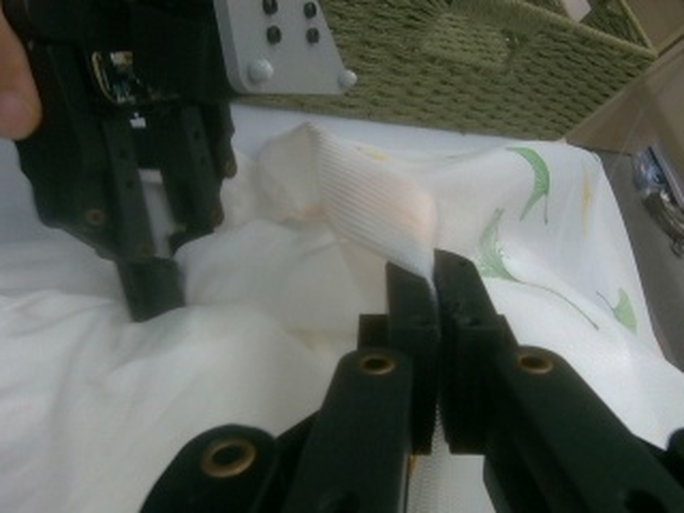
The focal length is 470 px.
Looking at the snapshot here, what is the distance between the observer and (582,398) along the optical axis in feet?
0.195

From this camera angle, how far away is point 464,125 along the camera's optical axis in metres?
0.379

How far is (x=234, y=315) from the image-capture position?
21.8 cm

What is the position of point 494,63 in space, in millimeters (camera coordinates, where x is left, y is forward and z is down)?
(-109, 322, -138)

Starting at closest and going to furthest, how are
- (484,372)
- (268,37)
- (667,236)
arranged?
1. (484,372)
2. (268,37)
3. (667,236)

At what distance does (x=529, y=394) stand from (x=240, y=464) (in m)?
0.038

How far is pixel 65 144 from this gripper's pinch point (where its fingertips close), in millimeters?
108

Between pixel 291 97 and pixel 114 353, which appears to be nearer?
pixel 114 353

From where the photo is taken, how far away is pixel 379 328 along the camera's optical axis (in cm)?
8.8

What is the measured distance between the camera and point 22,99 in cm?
13.1

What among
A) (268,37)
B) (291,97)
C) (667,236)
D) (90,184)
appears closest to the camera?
(268,37)

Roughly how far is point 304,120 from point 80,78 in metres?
0.200

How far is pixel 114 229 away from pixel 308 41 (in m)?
0.091

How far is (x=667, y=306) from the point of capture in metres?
1.392

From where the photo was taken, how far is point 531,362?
6.9cm

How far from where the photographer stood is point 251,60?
0.389 ft

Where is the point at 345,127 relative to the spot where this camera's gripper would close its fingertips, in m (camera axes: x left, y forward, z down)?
(0.016, 0.227, -0.100)

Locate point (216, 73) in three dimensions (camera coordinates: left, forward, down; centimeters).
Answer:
(3.3, 12.6, -4.9)

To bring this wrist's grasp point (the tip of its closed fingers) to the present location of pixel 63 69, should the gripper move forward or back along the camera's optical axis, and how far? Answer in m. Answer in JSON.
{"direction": "forward", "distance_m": 0.021}

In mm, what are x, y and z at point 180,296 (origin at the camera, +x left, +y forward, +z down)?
(70, 211, 17)

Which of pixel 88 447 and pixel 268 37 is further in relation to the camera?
pixel 88 447

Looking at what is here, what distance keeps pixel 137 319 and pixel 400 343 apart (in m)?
0.163

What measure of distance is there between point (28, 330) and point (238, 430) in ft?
0.607

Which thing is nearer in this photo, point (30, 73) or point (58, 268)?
point (30, 73)

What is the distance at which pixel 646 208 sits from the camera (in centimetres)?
154.9

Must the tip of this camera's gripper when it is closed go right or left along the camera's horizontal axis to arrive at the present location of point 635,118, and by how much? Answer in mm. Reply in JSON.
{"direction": "right", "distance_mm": 825}
